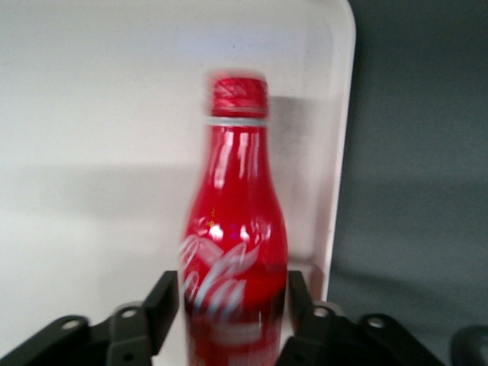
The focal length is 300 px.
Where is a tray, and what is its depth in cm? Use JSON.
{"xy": [100, 152], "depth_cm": 19.2}
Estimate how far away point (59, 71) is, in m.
0.190
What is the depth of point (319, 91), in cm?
16.7
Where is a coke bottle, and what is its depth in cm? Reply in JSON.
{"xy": [232, 252], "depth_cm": 12.0}
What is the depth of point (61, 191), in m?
0.200
